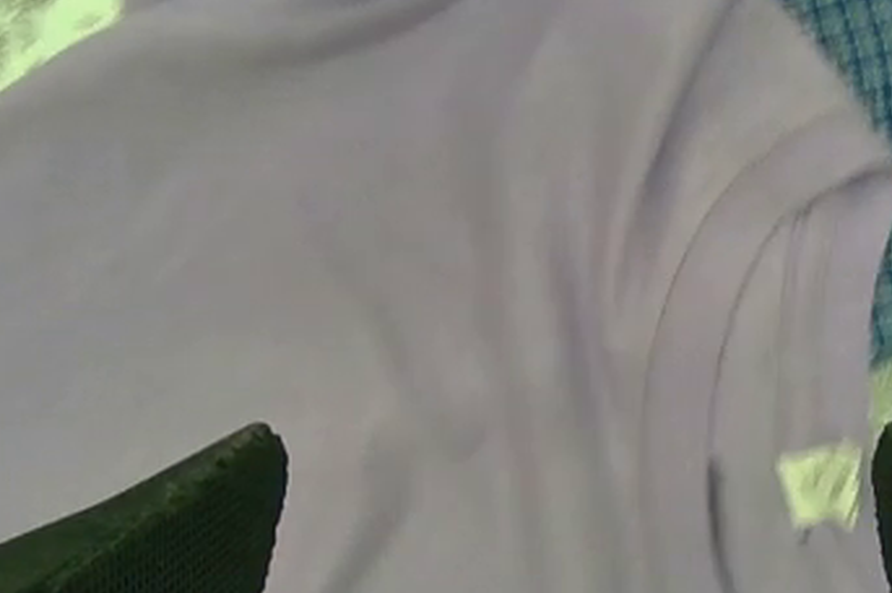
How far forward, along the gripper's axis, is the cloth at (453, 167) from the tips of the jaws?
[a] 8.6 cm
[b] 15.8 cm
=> b
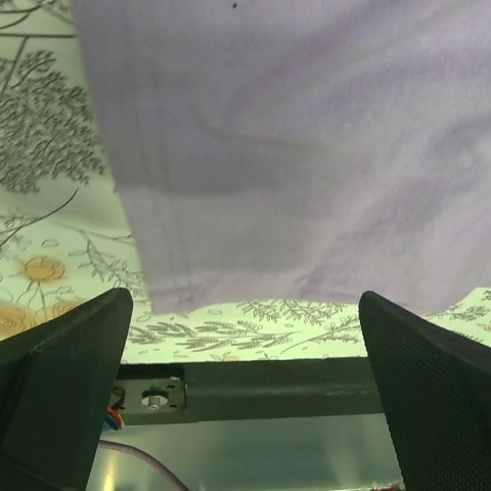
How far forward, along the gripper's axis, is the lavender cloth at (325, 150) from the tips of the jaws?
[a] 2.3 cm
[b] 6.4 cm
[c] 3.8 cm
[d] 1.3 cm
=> c
